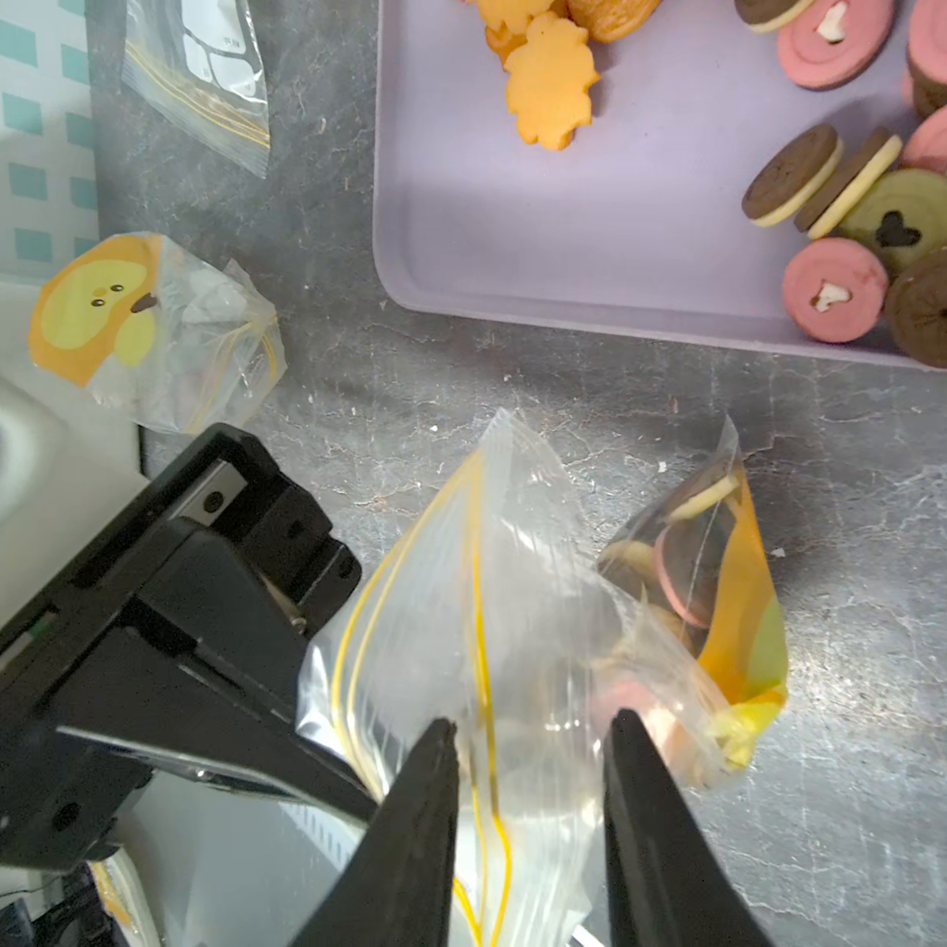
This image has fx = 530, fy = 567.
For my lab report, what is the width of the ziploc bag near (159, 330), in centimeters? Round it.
The true width of the ziploc bag near (159, 330) is 11 cm.
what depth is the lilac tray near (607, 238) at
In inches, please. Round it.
The depth of the lilac tray near (607, 238) is 9 in.
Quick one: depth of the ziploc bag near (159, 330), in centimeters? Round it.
The ziploc bag near (159, 330) sits 33 cm from the camera.
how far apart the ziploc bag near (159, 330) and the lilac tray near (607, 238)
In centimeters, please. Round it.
A string stretched from the ziploc bag near (159, 330) to the lilac tray near (607, 238) would measure 29 cm.
